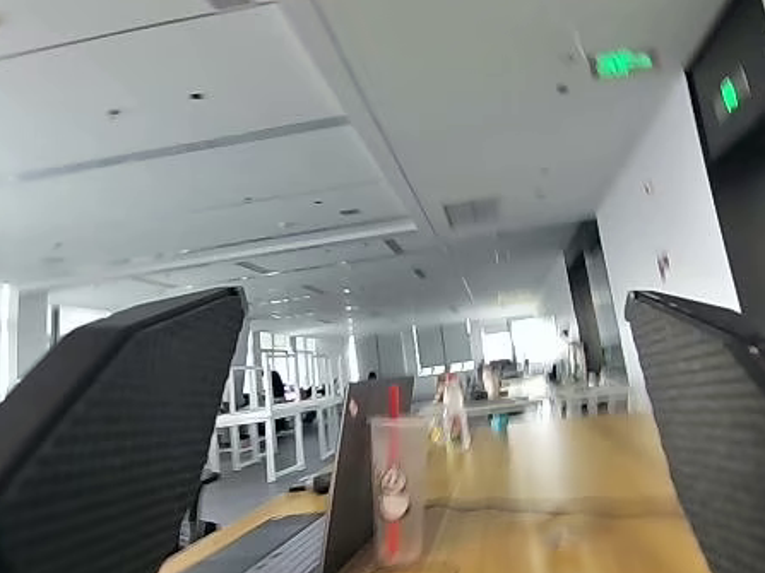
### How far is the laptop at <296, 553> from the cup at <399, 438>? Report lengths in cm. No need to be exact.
21 cm.

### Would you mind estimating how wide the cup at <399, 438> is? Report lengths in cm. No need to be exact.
7 cm.

